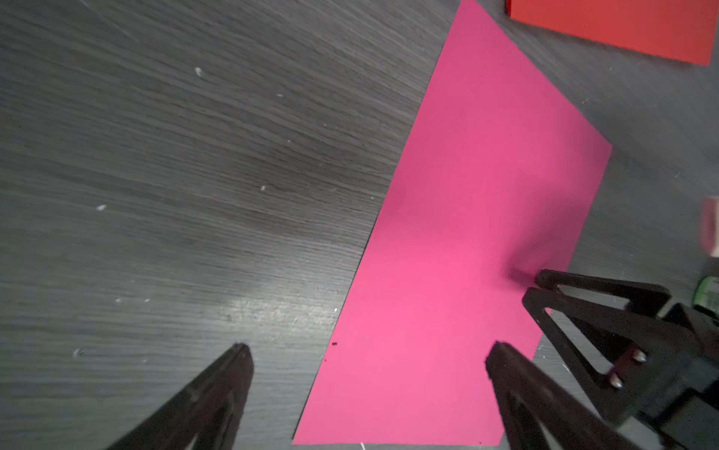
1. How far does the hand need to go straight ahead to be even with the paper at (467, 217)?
Something like 10.8 cm.
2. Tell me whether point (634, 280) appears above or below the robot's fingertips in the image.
Point (634, 280) appears above the robot's fingertips in the image.
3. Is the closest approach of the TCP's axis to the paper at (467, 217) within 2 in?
No
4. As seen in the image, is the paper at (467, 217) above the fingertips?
Yes.
